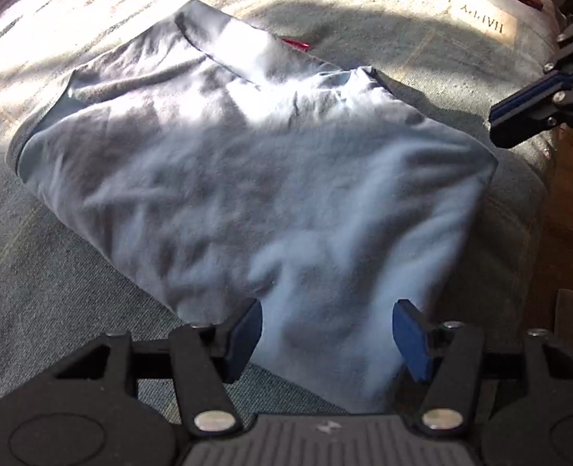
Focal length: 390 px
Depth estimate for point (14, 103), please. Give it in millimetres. I'd estimate 253 mm.
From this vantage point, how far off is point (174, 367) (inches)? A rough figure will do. Depth: 3 in.
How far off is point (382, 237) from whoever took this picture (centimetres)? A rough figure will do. Somewhere near 19 cm.
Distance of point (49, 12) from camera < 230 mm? No.
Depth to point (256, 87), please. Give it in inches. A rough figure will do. I'd say 9 in.
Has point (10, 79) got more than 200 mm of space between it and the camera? Yes.
